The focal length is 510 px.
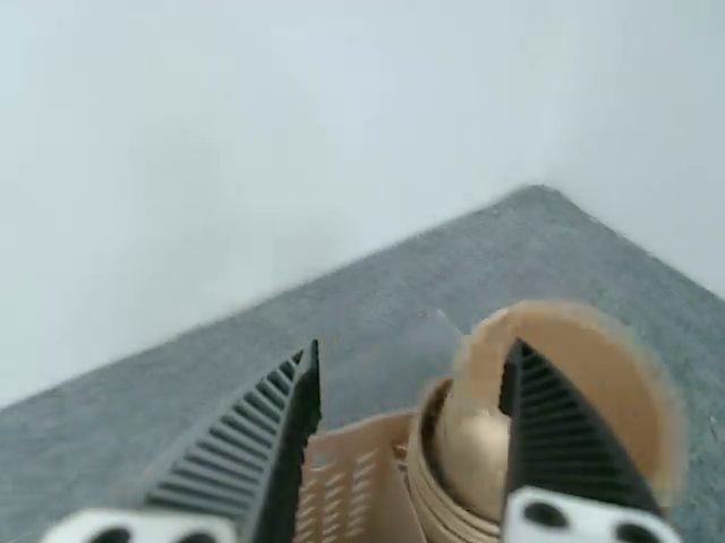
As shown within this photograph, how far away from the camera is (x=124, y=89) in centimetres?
32.3

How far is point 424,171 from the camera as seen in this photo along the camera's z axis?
546 mm

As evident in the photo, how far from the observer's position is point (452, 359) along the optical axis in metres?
0.466

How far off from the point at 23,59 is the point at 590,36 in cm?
54.4

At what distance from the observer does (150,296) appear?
16.98 inches

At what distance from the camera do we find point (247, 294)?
49.7cm

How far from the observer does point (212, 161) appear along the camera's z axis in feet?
1.280

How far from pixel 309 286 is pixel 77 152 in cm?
25.0

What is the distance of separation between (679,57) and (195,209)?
0.487 metres

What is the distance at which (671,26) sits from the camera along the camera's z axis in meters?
0.502

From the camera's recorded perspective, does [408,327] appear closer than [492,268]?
Yes

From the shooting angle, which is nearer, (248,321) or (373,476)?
(373,476)

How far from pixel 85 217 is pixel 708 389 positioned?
534mm

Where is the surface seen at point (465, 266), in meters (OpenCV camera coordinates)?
(0.116, -0.006, 0.563)

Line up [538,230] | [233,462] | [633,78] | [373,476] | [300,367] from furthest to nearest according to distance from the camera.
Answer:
[538,230] → [633,78] → [373,476] → [300,367] → [233,462]

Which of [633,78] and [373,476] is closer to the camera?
[373,476]

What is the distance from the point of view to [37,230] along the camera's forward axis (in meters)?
0.345

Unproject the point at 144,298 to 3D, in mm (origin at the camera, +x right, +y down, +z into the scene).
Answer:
(-180, 22, 429)

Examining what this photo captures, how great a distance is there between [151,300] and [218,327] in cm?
6.7

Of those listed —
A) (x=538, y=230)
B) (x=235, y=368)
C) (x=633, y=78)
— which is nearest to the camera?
(x=235, y=368)

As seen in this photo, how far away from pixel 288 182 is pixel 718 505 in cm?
42.2

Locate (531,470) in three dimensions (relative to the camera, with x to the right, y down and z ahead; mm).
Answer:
(28, 33, 85)

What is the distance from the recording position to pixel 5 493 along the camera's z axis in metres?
0.351
